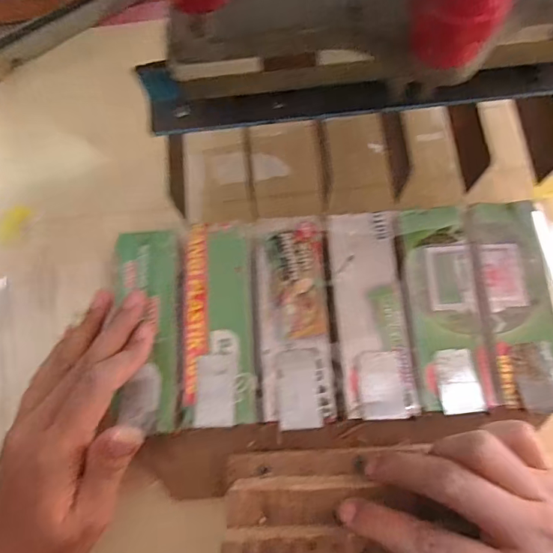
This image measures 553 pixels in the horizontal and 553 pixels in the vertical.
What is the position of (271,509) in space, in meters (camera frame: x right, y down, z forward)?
(-0.003, 0.135, 0.261)

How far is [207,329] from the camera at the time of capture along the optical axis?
30.0 centimetres

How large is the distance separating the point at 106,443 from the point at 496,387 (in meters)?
0.234

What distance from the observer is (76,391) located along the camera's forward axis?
0.265 metres

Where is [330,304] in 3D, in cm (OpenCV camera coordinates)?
(3.7, 1.9, 30.3)

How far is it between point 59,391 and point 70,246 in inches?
5.59

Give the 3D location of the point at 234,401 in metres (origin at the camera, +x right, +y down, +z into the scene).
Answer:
(-0.027, 0.079, 0.285)

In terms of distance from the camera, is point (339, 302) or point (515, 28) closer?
point (515, 28)

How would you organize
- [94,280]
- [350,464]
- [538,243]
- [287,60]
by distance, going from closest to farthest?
[287,60] < [350,464] < [538,243] < [94,280]

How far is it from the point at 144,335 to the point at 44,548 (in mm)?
128

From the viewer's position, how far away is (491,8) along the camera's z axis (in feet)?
0.585

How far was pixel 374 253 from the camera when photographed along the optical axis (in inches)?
12.22

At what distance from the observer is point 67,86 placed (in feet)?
1.356

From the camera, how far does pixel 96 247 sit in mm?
376

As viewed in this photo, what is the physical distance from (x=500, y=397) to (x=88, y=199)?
347 mm

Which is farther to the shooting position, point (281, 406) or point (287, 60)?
point (281, 406)

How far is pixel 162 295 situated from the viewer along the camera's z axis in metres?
0.310

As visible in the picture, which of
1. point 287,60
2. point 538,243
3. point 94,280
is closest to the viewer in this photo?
point 287,60

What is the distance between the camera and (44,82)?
0.411 meters

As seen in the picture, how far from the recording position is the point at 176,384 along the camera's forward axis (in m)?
0.294

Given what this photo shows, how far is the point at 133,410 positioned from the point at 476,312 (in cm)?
23.0

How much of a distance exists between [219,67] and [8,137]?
0.258 meters

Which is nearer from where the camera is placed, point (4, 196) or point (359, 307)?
point (359, 307)
